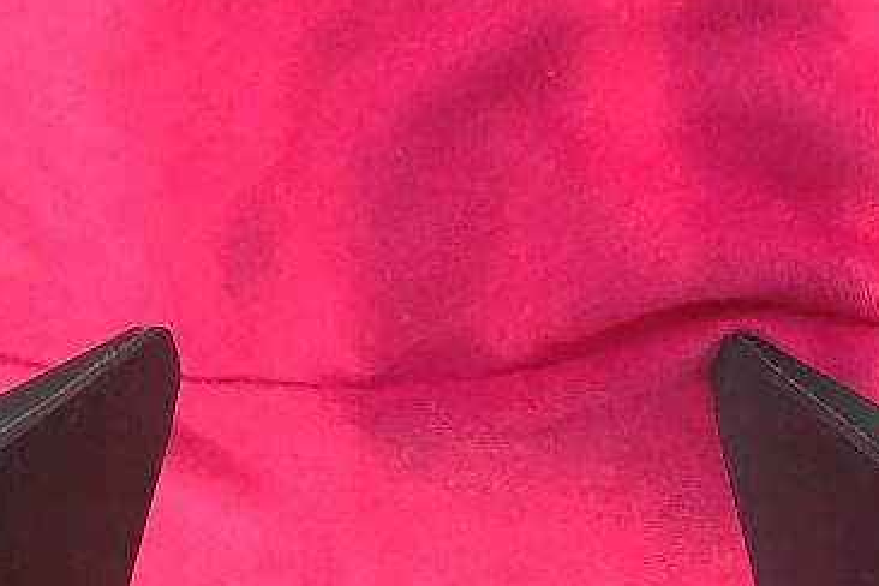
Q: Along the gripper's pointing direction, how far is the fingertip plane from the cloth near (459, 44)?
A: 39 mm
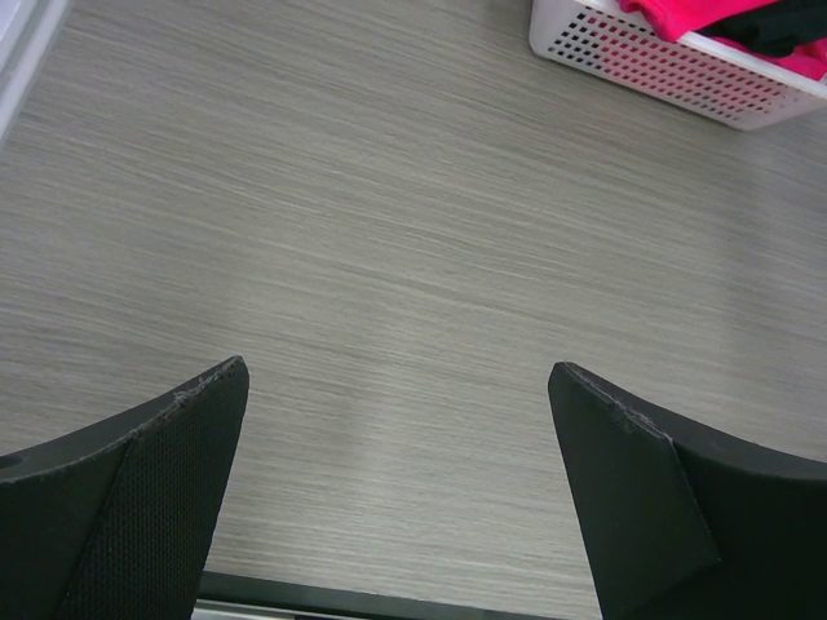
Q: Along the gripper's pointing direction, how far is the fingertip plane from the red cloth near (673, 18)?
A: 344 mm
